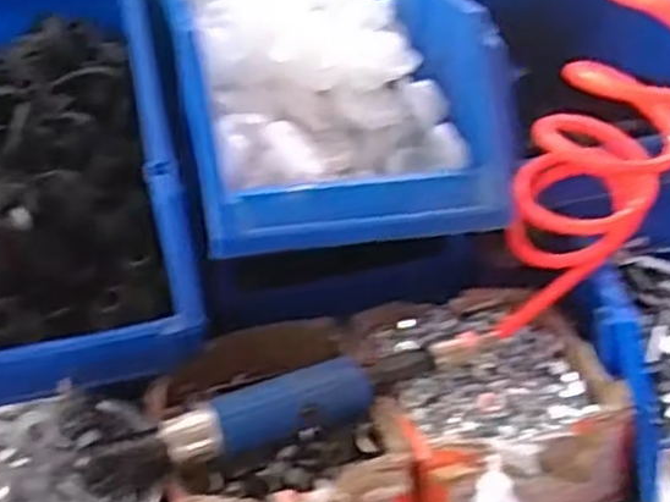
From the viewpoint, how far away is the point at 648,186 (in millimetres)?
576

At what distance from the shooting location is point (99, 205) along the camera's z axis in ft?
2.055

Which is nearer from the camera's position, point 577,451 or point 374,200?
point 577,451

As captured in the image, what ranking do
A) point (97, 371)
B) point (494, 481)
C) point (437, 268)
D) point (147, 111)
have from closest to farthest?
point (494, 481) < point (97, 371) < point (147, 111) < point (437, 268)

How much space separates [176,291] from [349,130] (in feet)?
0.595

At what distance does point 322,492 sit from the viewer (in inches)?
19.73

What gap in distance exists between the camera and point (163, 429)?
0.490 m

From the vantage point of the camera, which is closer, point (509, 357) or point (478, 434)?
point (478, 434)

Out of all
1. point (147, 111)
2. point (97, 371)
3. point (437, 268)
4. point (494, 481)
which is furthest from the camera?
point (437, 268)

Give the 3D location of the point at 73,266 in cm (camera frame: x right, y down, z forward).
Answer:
(-18.2, 1.1, 60.8)

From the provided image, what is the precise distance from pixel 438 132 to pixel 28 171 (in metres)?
0.280

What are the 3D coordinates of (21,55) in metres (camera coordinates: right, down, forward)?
(-0.238, -0.149, 0.664)

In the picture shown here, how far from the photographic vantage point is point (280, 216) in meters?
0.551

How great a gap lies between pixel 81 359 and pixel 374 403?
0.184 meters

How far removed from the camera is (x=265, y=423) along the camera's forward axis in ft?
1.680

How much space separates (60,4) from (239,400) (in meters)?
0.405

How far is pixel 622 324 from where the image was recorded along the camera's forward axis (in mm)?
534

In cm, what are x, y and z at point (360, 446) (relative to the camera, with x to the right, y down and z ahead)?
(1.5, 11.9, 54.1)

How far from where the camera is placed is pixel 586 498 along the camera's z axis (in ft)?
1.763

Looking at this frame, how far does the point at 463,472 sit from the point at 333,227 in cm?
17.0

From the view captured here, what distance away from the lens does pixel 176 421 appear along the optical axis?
494mm

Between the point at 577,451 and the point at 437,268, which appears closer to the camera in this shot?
the point at 577,451

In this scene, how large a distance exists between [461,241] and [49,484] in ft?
1.129
